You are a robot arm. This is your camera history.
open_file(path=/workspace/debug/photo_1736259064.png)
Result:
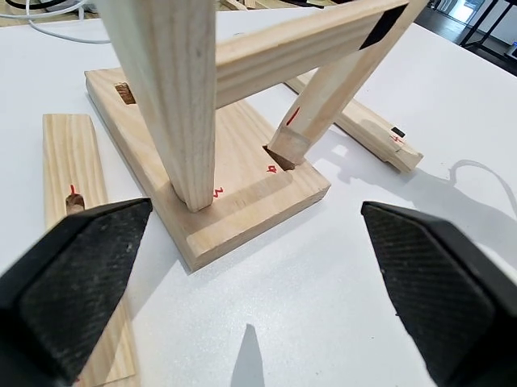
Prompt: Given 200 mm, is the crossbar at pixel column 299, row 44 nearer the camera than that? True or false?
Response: true

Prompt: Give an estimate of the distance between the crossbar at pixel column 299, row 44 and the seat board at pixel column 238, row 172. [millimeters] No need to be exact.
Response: 121 mm

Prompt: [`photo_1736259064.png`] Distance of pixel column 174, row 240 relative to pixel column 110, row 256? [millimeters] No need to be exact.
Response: 114 mm

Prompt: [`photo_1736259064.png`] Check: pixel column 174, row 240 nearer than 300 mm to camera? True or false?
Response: true

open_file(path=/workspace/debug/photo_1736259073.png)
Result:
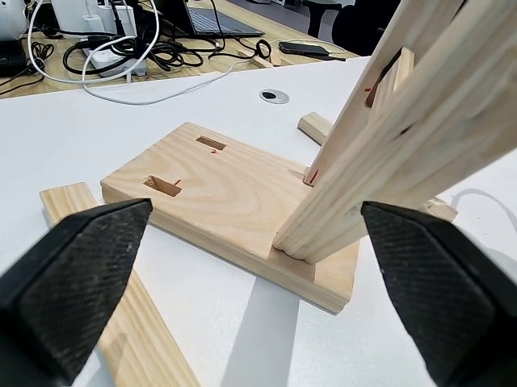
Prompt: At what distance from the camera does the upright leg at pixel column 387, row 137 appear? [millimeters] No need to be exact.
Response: 94 mm

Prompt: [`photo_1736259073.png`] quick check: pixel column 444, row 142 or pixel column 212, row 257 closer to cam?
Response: pixel column 444, row 142

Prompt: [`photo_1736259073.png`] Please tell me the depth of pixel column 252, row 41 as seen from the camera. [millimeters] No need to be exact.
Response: 693 mm

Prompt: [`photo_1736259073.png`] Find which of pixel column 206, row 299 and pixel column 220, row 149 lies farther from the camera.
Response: pixel column 220, row 149

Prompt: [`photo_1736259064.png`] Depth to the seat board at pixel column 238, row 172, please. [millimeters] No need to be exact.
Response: 209 mm

